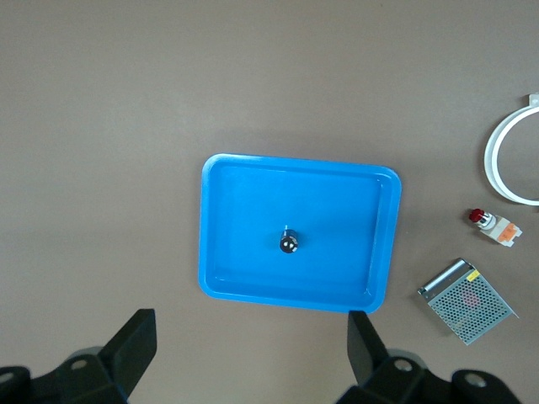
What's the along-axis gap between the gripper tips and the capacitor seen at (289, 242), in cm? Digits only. 38.2
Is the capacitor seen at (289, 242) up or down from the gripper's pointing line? down
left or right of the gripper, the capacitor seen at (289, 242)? right
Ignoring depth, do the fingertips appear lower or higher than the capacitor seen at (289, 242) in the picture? lower
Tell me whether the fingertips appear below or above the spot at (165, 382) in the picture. above
